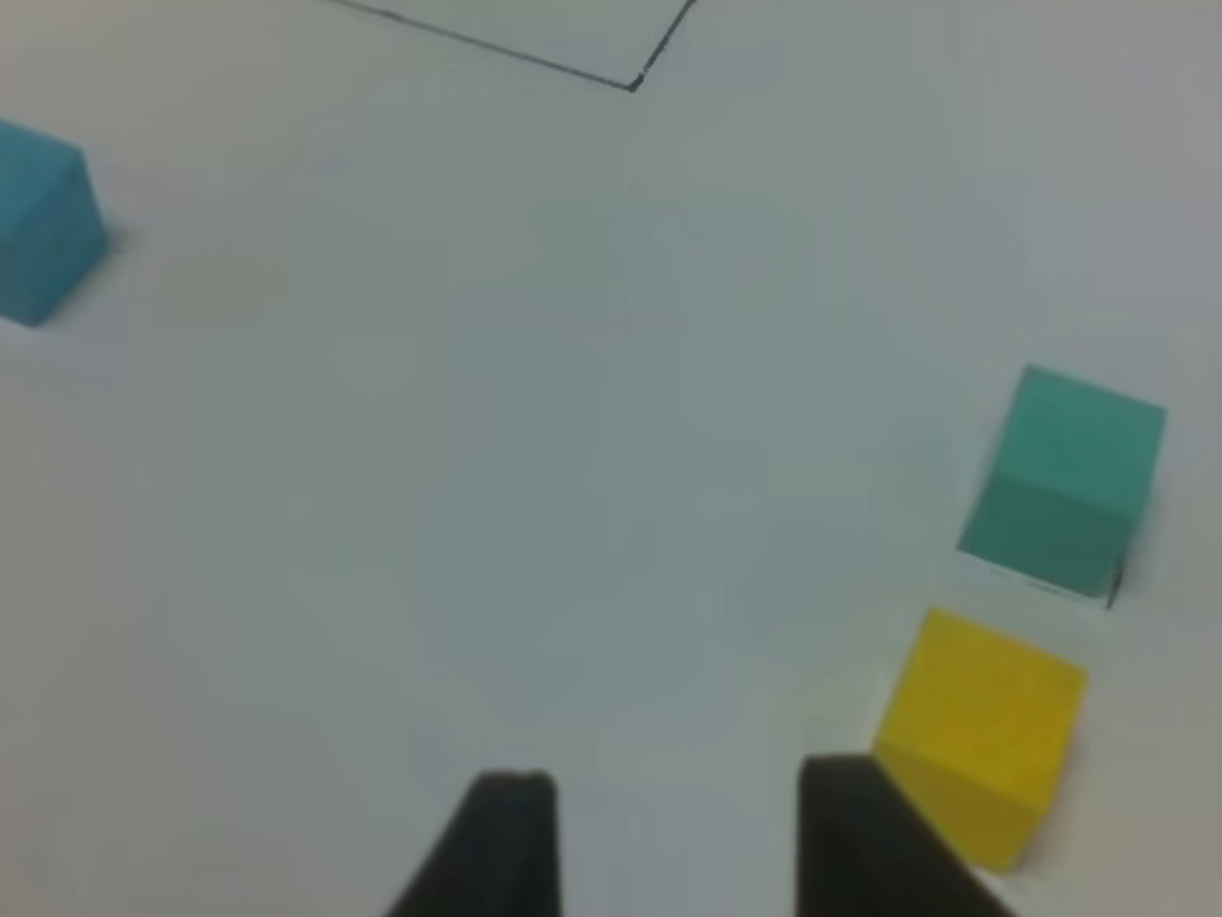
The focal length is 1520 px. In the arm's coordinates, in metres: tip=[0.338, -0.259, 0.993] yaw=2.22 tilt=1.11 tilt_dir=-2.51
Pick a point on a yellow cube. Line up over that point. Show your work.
Yellow cube: pixel (980, 730)
Spot straight below the gripper: below the image
Gap right in the image ~ 0.099 m
Gap up in the image ~ 0.130 m
Image right, in the arm's axes = (cos(yaw), sin(yaw)) = (cos(2.22), sin(2.22)) = (-0.605, 0.797)
Image up, in the arm's axes = (-sin(yaw), cos(yaw)) = (-0.797, -0.605)
Move = gap right * image right + gap up * image up = 0.099 * (-0.605, 0.797) + 0.130 * (-0.797, -0.605) = (-0.164, 0.000) m
Goal = tip + move = (0.338, -0.259) + (-0.164, 0.000) = (0.174, -0.259) m
Distance to move = sqrt((-0.164)**2 + 0.000**2) = 0.164 m
Lined up before moving (within 0.02 m)? 0.164 >= 0.02, so no
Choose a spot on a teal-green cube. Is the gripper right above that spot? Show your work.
Teal-green cube: pixel (1073, 482)
Spot straight below the gripper: below the image
Gap right in the image ~ 0.136 m
Gap up in the image ~ 0.202 m
Image right, in the arm's axes = (cos(yaw), sin(yaw)) = (cos(2.22), sin(2.22)) = (-0.605, 0.797)
Image up, in the arm's axes = (-sin(yaw), cos(yaw)) = (-0.797, -0.605)
Move = gap right * image right + gap up * image up = 0.136 * (-0.605, 0.797) + 0.202 * (-0.797, -0.605) = (-0.243, -0.014) m
Goal = tip + move = (0.338, -0.259) + (-0.243, -0.014) = (0.095, -0.273) m
Distance to move = sqrt((-0.243)**2 + (-0.014)**2) = 0.243 m
Lined up (within 0.02 m)? 0.243 >= 0.02, so no
